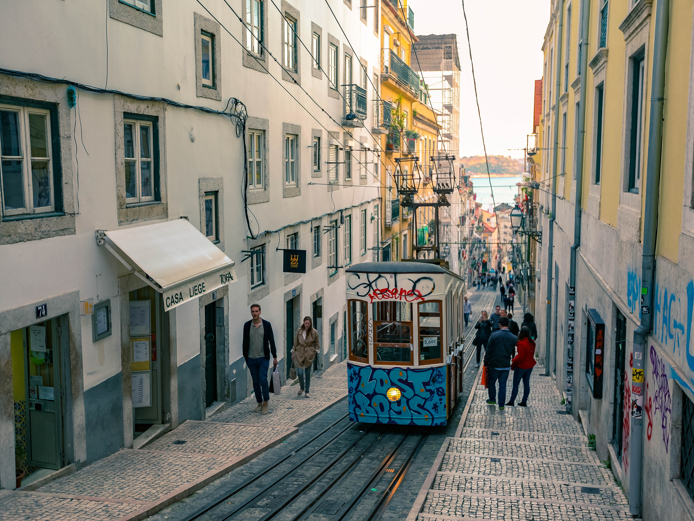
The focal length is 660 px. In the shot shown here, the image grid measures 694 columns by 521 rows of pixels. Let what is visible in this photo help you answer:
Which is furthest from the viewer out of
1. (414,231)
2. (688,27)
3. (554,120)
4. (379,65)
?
(414,231)

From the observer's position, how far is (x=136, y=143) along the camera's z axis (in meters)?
9.38

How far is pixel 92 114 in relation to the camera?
820 cm

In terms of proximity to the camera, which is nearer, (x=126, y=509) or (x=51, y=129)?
(x=126, y=509)

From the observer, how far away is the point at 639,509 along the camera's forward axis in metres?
6.69

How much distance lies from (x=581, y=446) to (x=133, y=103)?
8.30m

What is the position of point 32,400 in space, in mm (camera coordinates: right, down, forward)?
(-3654, 1622, 7711)

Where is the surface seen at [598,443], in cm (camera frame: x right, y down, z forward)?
(361, 262, 942)

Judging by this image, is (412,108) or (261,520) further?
(412,108)

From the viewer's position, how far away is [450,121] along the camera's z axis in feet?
190

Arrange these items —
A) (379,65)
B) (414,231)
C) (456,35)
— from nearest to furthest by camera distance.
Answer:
(379,65)
(414,231)
(456,35)

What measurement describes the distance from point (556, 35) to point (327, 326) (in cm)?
1065

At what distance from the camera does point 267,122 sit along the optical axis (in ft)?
47.5

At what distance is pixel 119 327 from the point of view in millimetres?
8875

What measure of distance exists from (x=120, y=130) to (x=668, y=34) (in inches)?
259

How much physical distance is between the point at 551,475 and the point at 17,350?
6584mm

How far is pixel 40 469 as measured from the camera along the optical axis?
7639mm

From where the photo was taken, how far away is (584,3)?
1188 cm

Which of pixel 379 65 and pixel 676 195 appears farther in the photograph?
pixel 379 65

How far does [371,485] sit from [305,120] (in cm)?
1140

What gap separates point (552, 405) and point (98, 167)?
9.93 m

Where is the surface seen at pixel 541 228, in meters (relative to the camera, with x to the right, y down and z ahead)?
(6.79, -1.10, 22.99)

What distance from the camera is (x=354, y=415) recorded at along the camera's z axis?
10.7 meters
